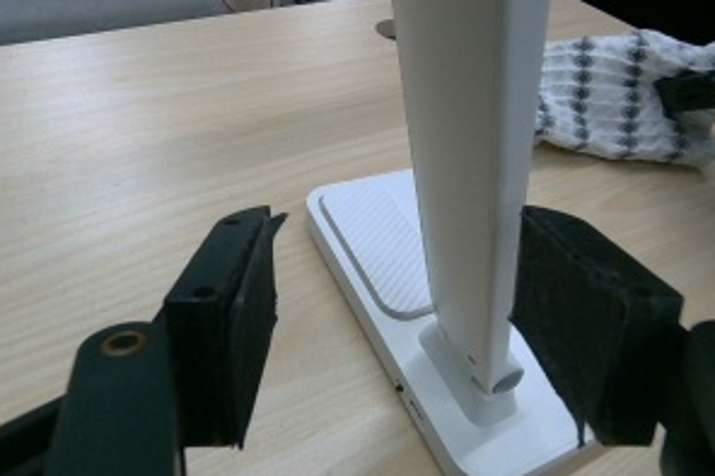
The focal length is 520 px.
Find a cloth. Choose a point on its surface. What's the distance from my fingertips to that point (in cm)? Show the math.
Where the fingertips would meet: at (402, 239), depth ≈ 11.2 cm
Cloth: at (602, 117), depth ≈ 35.6 cm
Ahead = object depth − fingertip depth = 35.6 − 11.2 = 24.4 cm
Right of the fingertips ≈ 16.1 cm
Down from the fingertips ≈ -6.9 cm
Total distance = √(ahead² + right² + down²) = √(24.4² + 16.1² + (-6.9)²) = 30.0 cm
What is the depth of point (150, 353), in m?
0.066
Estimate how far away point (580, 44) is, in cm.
35.5
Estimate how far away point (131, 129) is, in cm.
34.5
